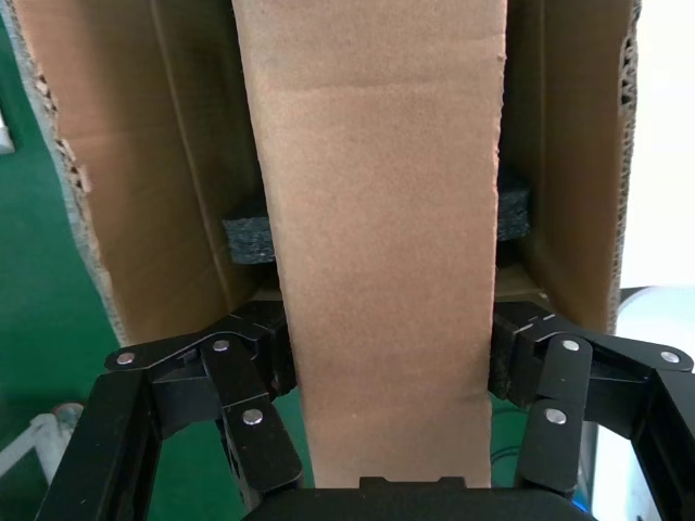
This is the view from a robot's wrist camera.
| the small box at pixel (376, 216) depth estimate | 115 mm |
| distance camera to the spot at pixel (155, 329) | 316 mm |
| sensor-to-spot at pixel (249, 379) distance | 105 mm |
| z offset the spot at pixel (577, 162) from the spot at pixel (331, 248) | 177 mm |
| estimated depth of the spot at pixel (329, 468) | 142 mm |
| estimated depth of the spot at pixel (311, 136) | 107 mm |
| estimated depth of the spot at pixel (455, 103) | 105 mm |
